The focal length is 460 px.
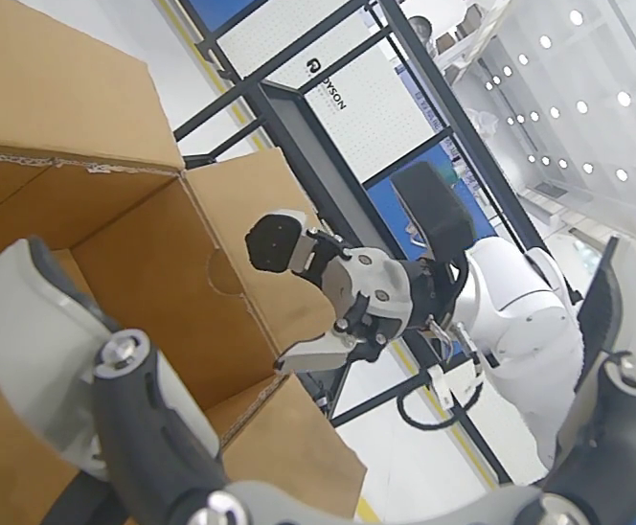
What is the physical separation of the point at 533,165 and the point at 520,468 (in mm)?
4110

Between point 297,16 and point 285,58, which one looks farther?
point 297,16

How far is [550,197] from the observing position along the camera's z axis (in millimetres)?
5746

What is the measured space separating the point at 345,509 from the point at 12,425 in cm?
26.6

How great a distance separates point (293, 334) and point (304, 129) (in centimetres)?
79.1

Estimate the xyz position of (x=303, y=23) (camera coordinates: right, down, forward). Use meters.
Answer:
(-0.108, -1.563, 2.915)

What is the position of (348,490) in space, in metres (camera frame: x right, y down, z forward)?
(0.027, 0.198, 0.413)

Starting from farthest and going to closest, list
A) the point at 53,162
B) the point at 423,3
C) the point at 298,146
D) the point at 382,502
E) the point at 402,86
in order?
1. the point at 423,3
2. the point at 402,86
3. the point at 382,502
4. the point at 298,146
5. the point at 53,162

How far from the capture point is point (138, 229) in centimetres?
49.4

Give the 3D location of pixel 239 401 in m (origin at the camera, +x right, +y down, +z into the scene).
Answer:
(-0.068, 0.122, 0.427)

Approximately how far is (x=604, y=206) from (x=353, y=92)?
15.159 ft

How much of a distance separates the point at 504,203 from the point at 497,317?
63.6cm

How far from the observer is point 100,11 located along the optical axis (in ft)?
7.110

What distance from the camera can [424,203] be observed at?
29.2 centimetres

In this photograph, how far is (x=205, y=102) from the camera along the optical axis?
2.679 m

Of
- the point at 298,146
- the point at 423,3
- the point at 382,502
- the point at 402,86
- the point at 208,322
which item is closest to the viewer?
the point at 208,322

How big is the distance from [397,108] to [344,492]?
109.81 inches

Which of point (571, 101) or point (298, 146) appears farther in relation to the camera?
point (571, 101)

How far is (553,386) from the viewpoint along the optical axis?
0.431 m

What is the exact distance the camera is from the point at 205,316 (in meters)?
0.484

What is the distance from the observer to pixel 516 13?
5.269 m

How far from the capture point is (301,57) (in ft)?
9.769

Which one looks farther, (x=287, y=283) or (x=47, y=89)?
(x=287, y=283)
